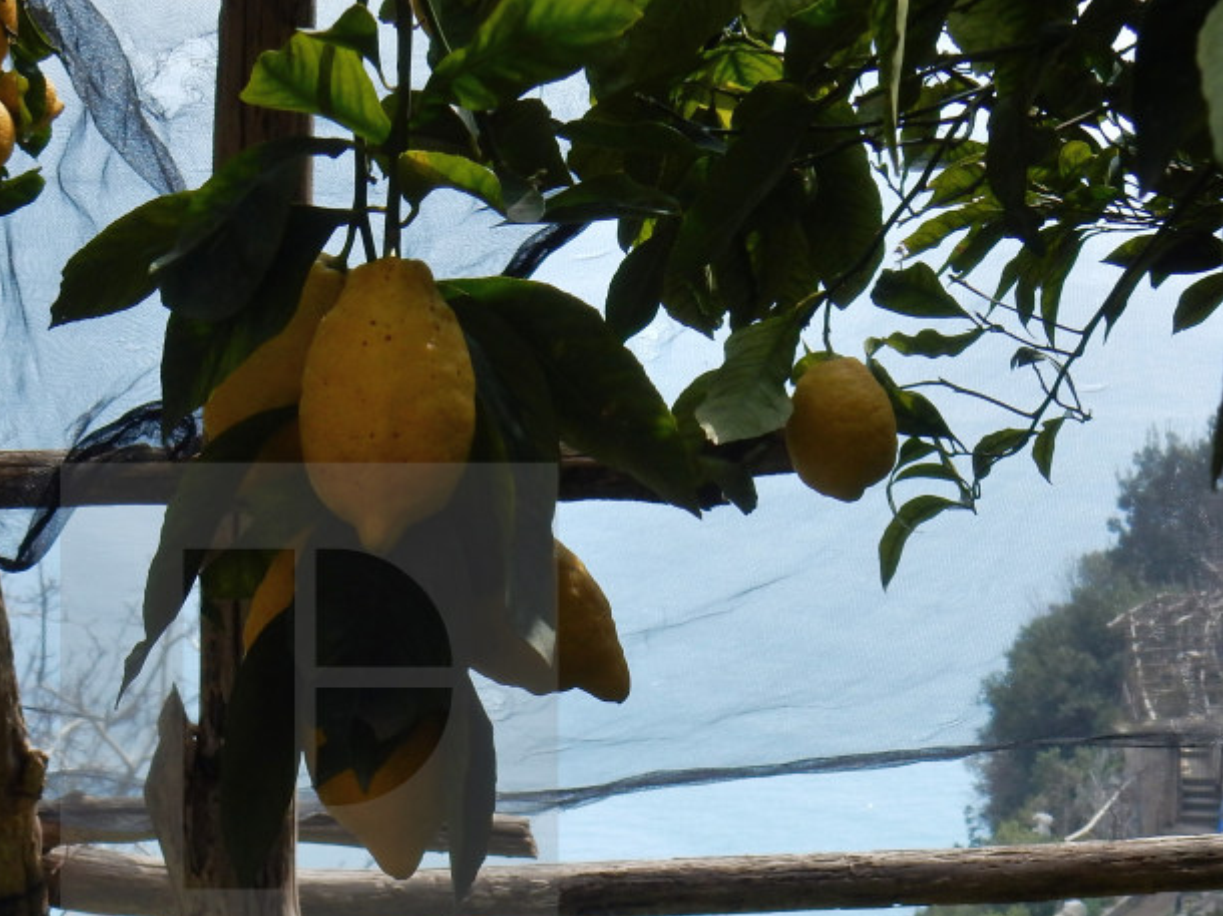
What's the 3D distance the green leaf at x=590, y=381 to the yellow lemon at x=387, y=401, in centimeters? Leave out the unit. Answer: 9.3
Depth of the green leaf at x=590, y=381 from the viewer, in centimeters? Leave out the unit. Answer: 88.7
Measure how far pixel x=827, y=439 and pixel x=412, y=580 are from each other. I need it in centimeters. Leave out the unit. Answer: 52.4
Which is further into the scene, pixel x=827, y=439 or pixel x=412, y=580? Answer: pixel x=827, y=439
